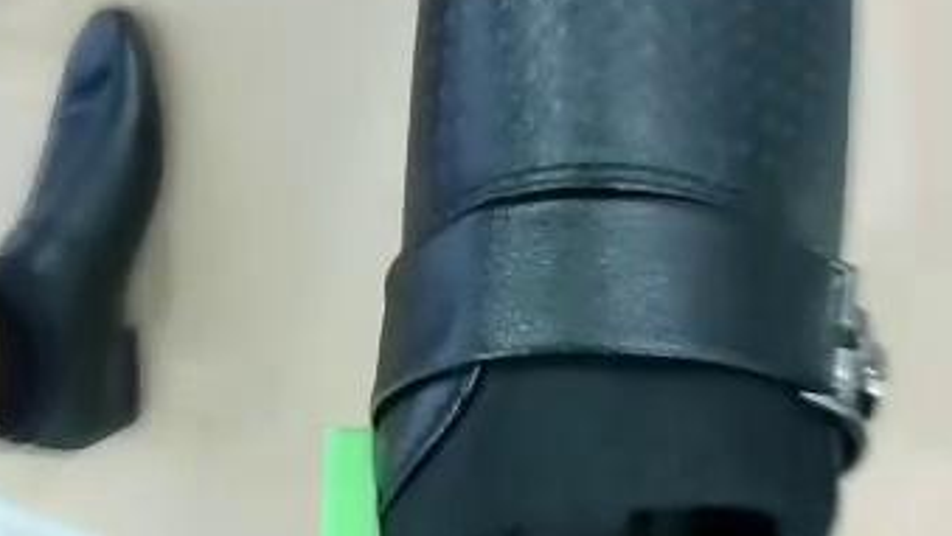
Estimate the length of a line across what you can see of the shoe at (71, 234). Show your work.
True span ≈ 25.8 cm
Edges: (50, 448), (93, 18)
Apparent span = √((93 − 50)² + (448 − 18)²) = 432 px
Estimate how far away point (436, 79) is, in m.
0.147
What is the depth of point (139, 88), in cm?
58.4
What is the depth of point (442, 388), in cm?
12.7
